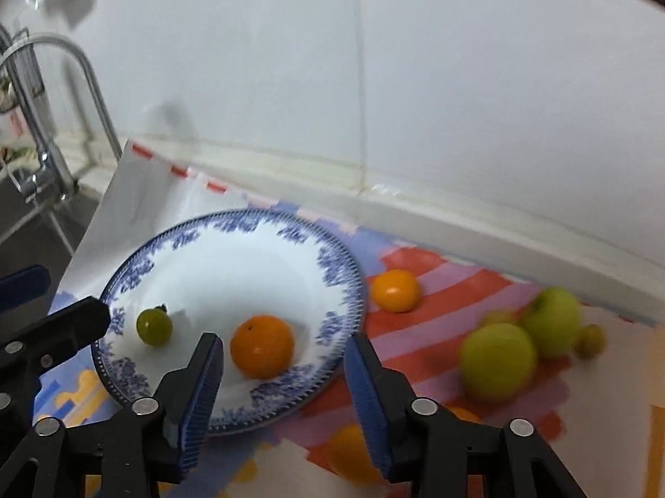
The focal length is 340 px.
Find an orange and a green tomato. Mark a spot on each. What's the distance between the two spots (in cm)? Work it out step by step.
Orange: pixel (261, 347), depth ≈ 20.1 cm
Green tomato: pixel (153, 324), depth ≈ 23.5 cm
Gap across the image ≈ 8.2 cm
Depth gap = 23.5 - 20.1 = 3.4 cm
Total distance = √(gap across the image² + depth gap²) = √(8.2² + 3.4²) = 8.9 cm
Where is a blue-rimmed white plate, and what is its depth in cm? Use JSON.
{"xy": [221, 269], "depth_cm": 29.9}
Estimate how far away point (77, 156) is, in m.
0.573
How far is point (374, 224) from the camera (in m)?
0.294
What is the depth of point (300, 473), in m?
0.168
